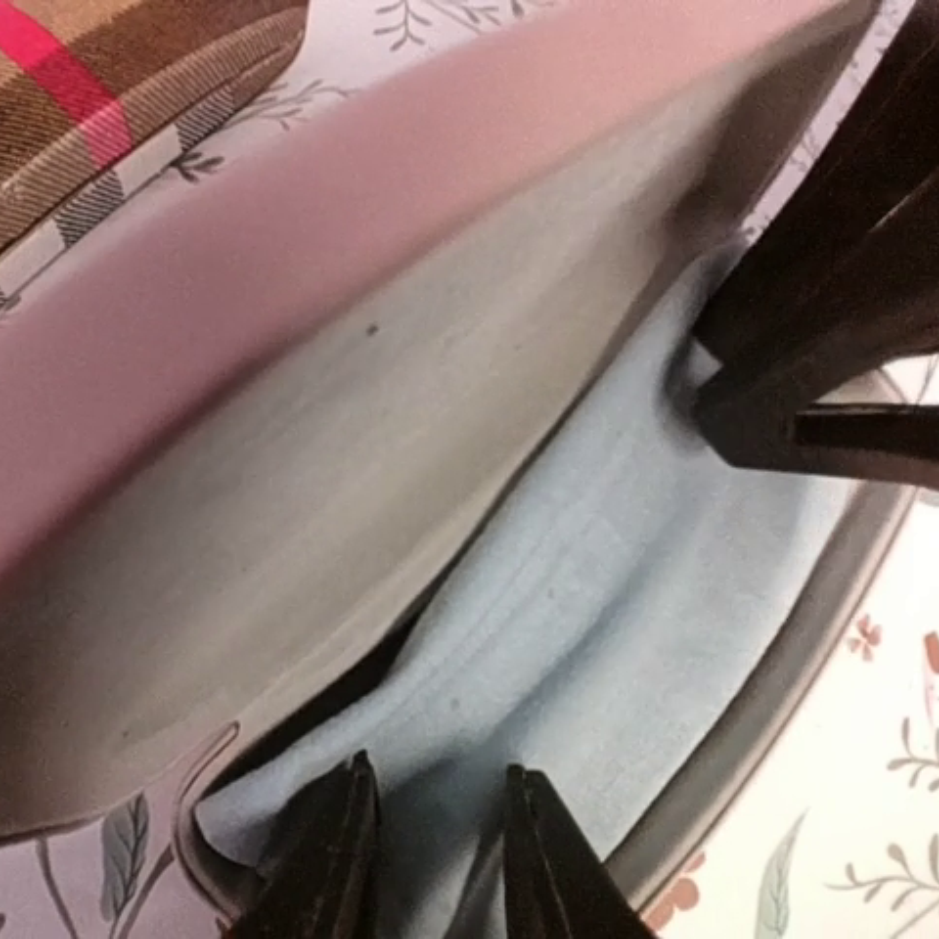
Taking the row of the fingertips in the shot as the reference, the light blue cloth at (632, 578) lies above it.
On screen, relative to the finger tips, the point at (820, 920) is lower.
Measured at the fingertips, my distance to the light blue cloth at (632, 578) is 2 inches.
